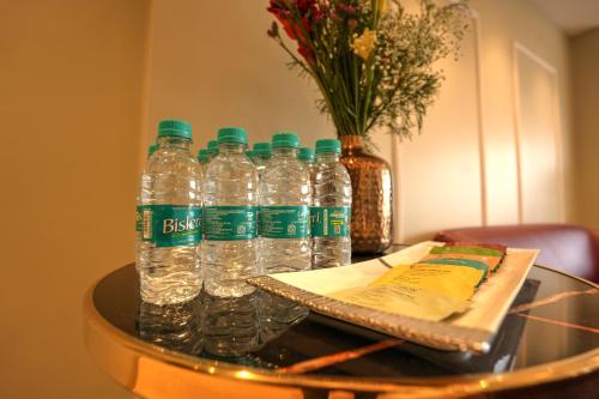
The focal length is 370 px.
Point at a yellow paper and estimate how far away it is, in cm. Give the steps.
Position in the image: (417, 290)
Opposite edges: (333, 297), (475, 286)
Span in the image = √((475 - 333)² + (297 - 286)²) = 142 px
Physical span ≈ 10.7 cm
Distance = focal length · physical span / span in the image = 370 · 10.7 / 142 = 27.9 cm
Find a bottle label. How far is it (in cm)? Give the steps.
Position in the image: (170, 224)
Opposite edges: (138, 218), (200, 228)
Span in the image = √((200 - 138)² + (228 - 218)²) = 63 px
Physical span ≈ 5.3 cm
Distance = focal length · physical span / span in the image = 370 · 5.3 / 63 = 31.1 cm
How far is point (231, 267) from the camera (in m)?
0.40
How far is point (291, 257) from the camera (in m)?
0.44
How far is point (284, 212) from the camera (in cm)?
35.8
